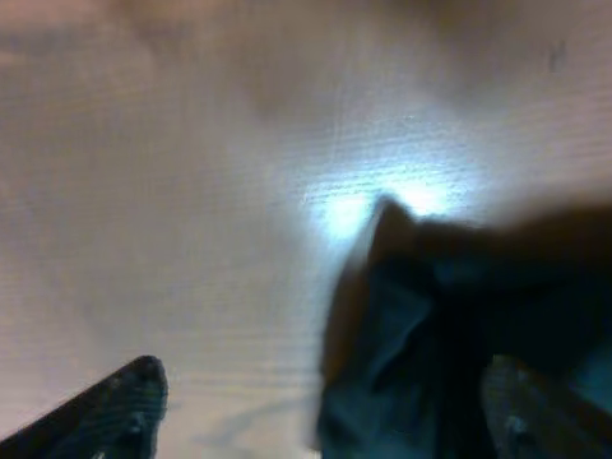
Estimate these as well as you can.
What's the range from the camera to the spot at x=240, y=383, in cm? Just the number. 21.8
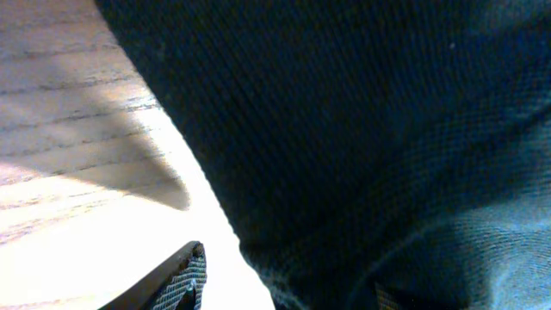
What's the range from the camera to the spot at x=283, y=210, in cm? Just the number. 7.3
